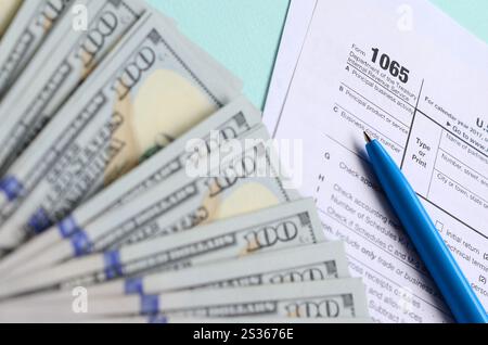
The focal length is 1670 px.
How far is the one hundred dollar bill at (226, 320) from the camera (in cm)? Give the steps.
Edge pixels: (83, 320), (370, 320)
Real span ≈ 10.6 cm
Span in pixels = 370 − 83 = 287 px
Distance = focal length × real span ÷ span in pixels = 1670 × 10.6 ÷ 287 = 61.7 cm
